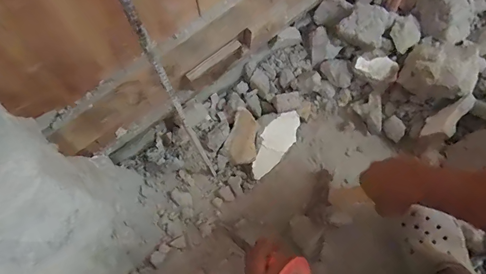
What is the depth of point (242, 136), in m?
0.712
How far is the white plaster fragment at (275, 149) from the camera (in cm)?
74.4
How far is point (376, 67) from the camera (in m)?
0.725
